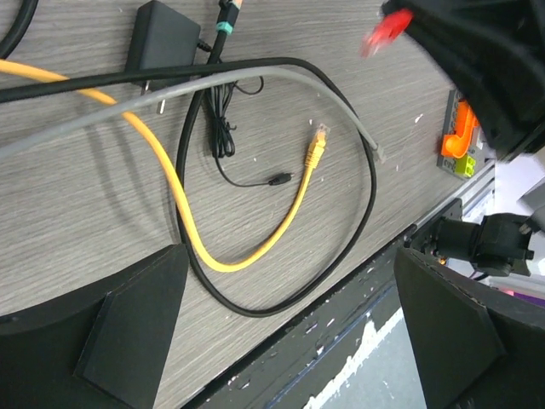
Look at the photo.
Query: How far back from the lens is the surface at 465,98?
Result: Somewhere near 22.5 centimeters.
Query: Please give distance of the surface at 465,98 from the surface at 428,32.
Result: That's roughly 4.7 centimeters.
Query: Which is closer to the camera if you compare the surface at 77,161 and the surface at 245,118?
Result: The closer one is the surface at 77,161.
